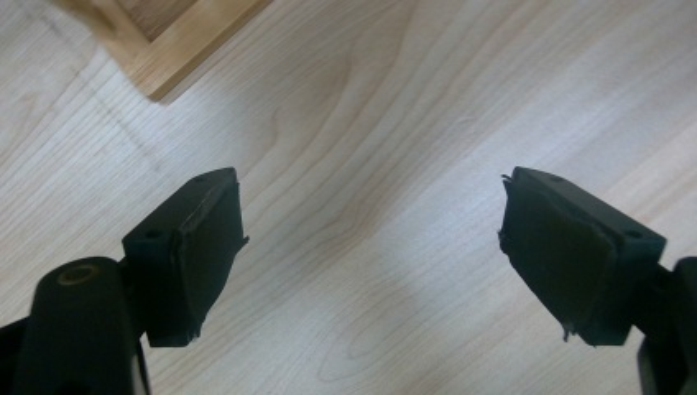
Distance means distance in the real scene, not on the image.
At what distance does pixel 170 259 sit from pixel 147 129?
15.1cm

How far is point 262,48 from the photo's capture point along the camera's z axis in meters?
0.19

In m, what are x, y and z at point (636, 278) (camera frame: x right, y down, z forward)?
(0.057, 0.016, 0.069)

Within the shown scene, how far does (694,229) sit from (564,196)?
17.6 cm

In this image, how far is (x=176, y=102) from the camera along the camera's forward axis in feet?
0.63

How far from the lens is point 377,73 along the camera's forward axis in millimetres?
190

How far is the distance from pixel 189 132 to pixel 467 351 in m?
0.19

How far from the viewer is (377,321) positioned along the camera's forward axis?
0.20 meters

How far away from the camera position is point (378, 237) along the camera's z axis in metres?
0.19

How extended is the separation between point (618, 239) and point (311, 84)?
0.16 metres

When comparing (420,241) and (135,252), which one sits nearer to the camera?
(135,252)

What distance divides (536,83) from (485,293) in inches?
4.61

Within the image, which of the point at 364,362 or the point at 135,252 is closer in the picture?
the point at 135,252

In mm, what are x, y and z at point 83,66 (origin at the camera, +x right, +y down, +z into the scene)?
(-143, -71, 191)

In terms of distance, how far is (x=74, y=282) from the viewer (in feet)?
0.22

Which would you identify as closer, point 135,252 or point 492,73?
point 135,252

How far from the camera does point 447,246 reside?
193mm

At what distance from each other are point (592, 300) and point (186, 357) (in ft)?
0.66

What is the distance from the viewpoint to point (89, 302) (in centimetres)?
6.1

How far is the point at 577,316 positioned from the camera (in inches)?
3.03

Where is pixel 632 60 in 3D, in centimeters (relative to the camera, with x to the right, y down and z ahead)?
(15.2, -7.3, 18.9)
